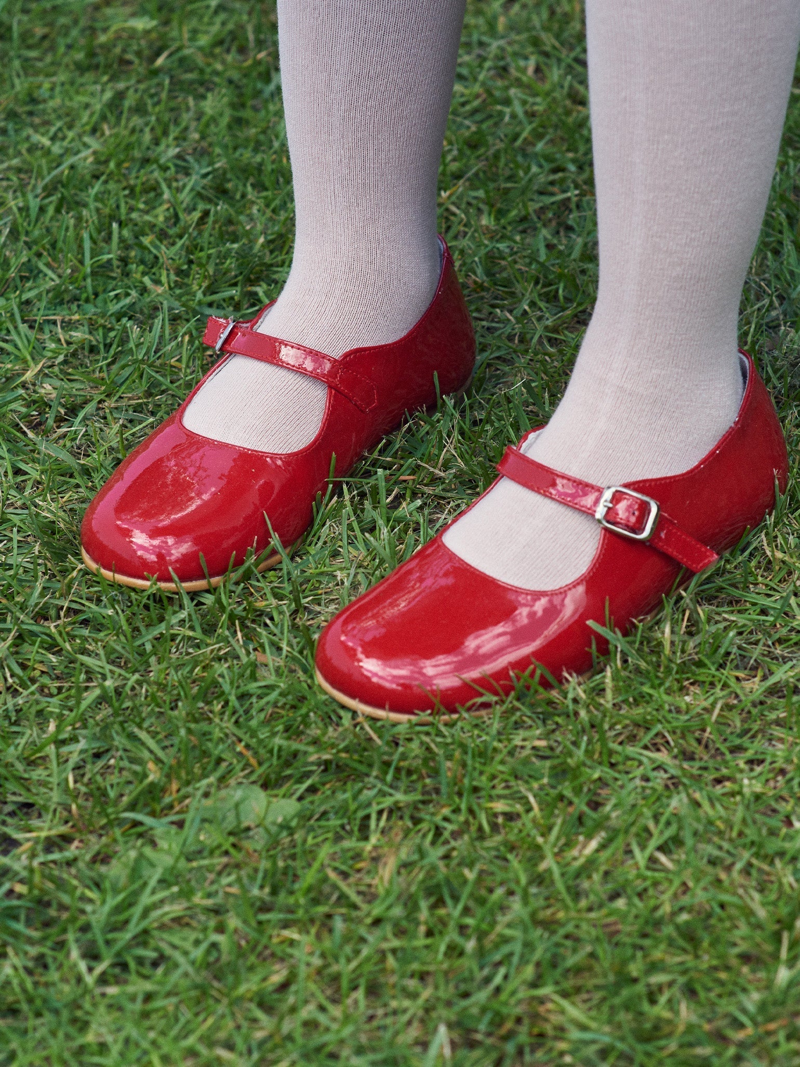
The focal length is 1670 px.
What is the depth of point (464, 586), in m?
0.61
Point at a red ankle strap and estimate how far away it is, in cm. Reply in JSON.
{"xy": [610, 509], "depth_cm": 61.0}
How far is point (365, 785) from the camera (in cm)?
58.9
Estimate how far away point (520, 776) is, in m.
0.59
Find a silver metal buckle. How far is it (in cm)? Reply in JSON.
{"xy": [621, 529], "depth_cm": 61.1}
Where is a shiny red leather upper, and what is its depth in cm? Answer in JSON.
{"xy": [544, 628], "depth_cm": 60.6}
